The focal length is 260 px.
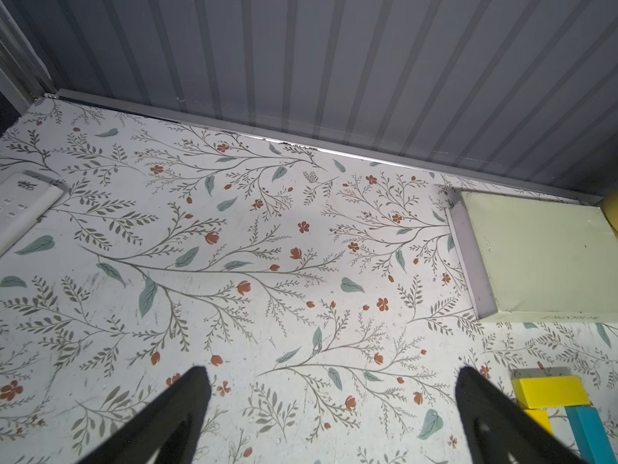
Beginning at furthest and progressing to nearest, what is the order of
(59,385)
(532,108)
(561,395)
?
(532,108) > (561,395) > (59,385)

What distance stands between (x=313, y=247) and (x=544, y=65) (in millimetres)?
402

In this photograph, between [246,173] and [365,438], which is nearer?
[365,438]

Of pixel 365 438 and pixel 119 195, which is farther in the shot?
pixel 119 195

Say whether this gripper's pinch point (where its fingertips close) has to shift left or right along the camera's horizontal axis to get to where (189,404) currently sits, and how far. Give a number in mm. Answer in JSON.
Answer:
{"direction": "left", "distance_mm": 46}

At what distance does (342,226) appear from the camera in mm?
371

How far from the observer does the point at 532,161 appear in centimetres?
46.7

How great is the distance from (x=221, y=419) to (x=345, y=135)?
421mm

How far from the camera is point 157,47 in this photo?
0.383m

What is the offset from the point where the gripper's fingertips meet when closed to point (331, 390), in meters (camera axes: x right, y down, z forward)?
(0.016, 0.105, 0.176)

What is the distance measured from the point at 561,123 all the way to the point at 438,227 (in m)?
0.275

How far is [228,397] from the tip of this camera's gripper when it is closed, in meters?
0.210

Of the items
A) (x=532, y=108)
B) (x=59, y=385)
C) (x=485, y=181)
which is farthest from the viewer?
(x=485, y=181)

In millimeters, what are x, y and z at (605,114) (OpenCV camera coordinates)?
(480, -178, 378)

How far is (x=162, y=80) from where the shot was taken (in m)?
0.422

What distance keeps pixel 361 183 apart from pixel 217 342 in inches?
11.38

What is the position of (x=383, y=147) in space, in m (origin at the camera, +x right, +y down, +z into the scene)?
(0.143, -0.150, 0.480)

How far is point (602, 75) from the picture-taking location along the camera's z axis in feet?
1.099

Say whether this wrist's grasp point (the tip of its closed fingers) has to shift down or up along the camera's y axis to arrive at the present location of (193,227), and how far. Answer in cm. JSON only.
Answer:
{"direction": "up", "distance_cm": 5.6}

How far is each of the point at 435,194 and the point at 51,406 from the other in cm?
51.3

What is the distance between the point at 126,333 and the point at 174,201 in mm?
153

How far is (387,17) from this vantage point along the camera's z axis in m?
0.319

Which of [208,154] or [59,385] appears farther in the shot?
[208,154]

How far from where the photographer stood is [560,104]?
0.375 m

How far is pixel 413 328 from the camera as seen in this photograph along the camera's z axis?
31.2 centimetres

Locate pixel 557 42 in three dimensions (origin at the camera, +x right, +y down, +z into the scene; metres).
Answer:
(0.326, -0.233, 0.312)

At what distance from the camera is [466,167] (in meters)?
0.496
